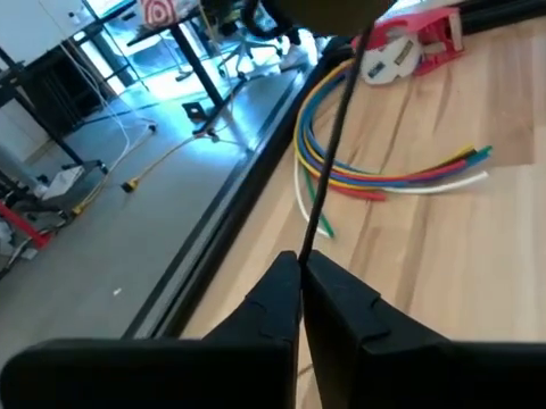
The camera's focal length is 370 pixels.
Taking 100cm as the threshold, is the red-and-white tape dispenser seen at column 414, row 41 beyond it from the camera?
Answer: no
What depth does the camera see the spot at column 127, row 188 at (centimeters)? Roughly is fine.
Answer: Around 266cm.
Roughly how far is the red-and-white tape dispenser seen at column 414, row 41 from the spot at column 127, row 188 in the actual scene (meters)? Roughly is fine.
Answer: That's roughly 2.51m.
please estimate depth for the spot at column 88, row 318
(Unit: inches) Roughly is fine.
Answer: 70in.
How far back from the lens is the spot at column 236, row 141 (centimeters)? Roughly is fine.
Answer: 251cm, roughly.
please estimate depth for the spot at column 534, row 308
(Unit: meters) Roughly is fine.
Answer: The camera is 0.24m from the spot at column 534, row 308.
